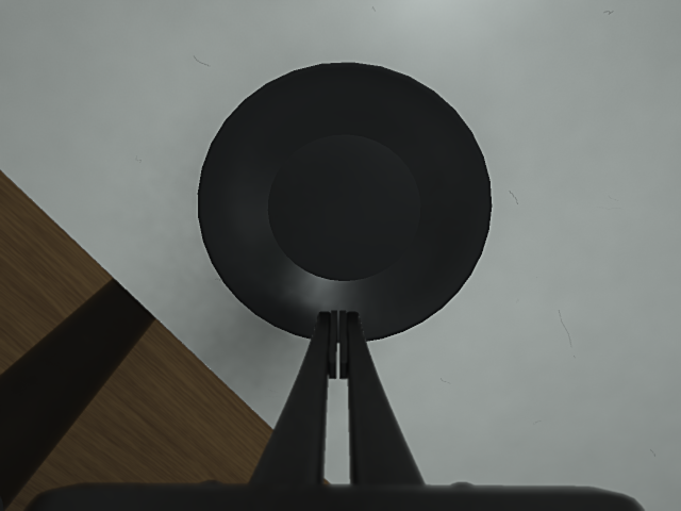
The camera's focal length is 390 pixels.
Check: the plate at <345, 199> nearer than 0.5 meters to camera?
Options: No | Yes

Yes

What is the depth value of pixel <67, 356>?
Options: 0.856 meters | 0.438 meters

0.438 meters

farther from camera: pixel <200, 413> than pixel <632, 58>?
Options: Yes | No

Yes

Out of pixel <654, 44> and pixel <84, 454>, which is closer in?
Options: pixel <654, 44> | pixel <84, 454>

pixel <654, 44>

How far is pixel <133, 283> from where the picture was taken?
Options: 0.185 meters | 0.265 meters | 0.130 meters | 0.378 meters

0.265 meters

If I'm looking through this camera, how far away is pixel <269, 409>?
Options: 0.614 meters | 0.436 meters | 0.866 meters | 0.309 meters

0.309 meters

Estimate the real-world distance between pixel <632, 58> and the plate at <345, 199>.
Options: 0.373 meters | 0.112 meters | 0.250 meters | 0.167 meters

0.167 meters

